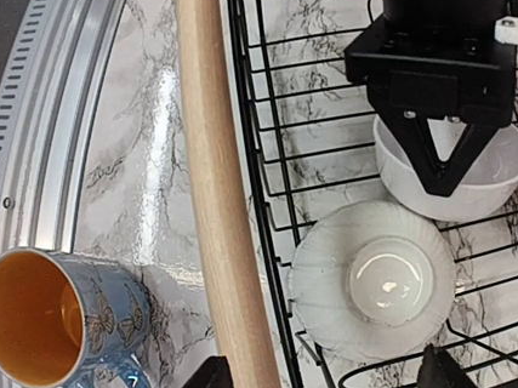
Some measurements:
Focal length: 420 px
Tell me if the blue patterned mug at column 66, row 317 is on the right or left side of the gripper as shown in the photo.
left
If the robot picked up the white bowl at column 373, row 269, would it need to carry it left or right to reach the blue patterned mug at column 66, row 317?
left
